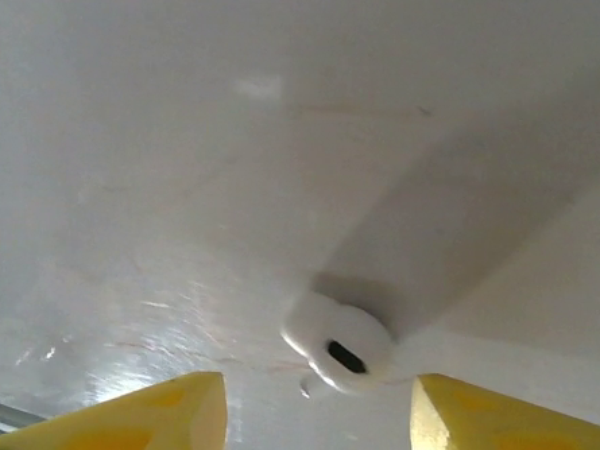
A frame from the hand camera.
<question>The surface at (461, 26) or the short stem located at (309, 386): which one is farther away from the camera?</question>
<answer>The short stem located at (309, 386) is the more distant one.</answer>
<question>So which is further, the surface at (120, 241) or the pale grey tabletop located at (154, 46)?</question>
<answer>The surface at (120, 241) is the more distant one.</answer>
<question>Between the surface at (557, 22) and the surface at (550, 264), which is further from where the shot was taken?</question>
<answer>The surface at (550, 264) is the farther one.</answer>
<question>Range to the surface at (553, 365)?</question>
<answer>Looks like 9.7 cm.</answer>
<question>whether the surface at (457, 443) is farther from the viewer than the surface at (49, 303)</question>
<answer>no</answer>
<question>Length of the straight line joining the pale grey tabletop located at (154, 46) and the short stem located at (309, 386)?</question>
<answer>About 8.5 cm, straight-line.</answer>
